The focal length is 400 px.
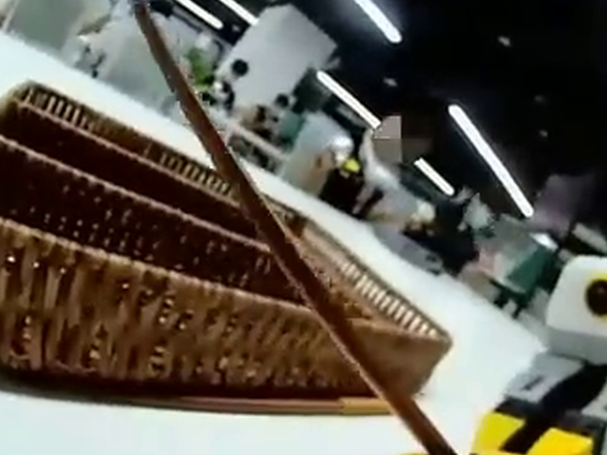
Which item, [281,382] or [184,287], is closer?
[184,287]

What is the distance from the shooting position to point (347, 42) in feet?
14.07

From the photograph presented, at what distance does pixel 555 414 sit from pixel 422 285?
0.74m

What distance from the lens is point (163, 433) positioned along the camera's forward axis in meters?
0.12

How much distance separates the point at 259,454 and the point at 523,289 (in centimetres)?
175.5

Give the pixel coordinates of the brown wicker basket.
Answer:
(90,293)

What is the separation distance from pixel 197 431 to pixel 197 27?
16.238ft

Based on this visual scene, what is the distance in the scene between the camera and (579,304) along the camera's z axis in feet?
0.58

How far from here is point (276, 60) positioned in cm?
417.0

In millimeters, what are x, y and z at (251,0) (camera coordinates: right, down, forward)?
(-821, -2678, 4205)

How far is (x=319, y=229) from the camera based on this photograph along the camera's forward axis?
17.31 inches

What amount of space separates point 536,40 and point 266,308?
316.4 centimetres

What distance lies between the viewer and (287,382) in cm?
18.6

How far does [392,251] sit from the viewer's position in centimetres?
117.0

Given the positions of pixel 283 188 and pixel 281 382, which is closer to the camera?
pixel 281 382

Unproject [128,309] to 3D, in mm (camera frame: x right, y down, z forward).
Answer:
(-62, 25, 126)

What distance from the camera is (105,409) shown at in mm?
119

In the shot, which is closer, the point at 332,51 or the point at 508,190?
the point at 508,190
